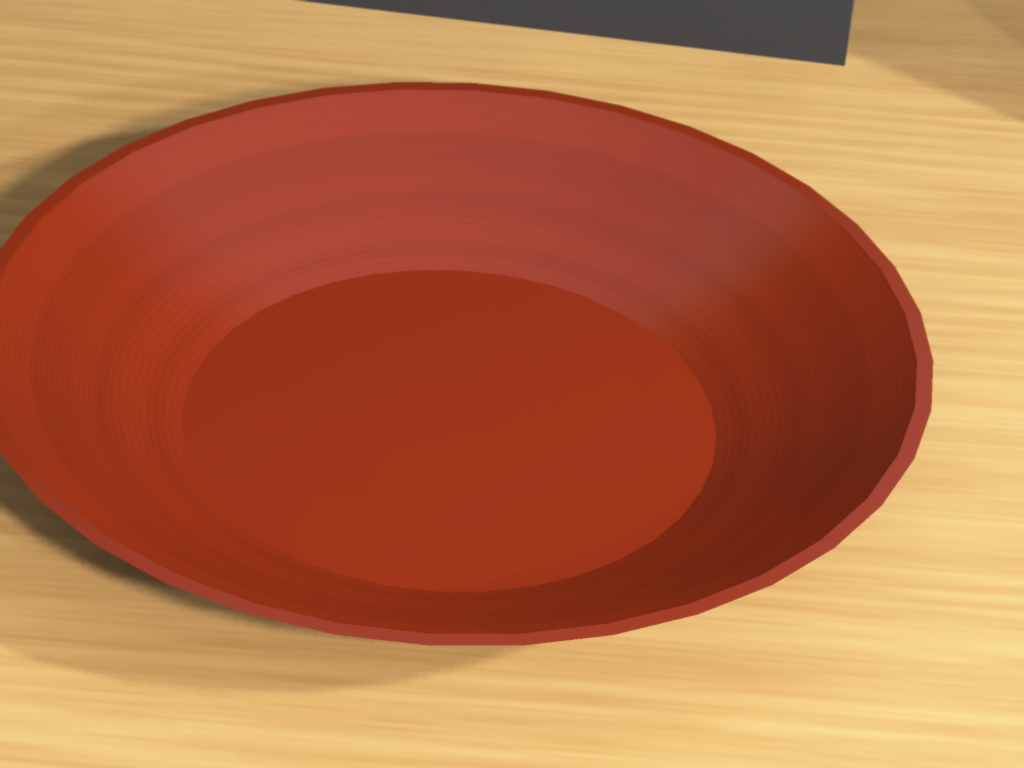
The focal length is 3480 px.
Of pixel (x=1013, y=82) and pixel (x=314, y=420), the more distant from the viewpoint is pixel (x=1013, y=82).
The distance from the camera to the plate at (x=455, y=364) is 66.7 cm.
Pixel (x=35, y=191) appears at a camera distance of 71.5 cm.
From the lens, pixel (x=628, y=565) is about 61.7 cm away.
By my estimate, pixel (x=245, y=747) is 58.3 cm from the camera.
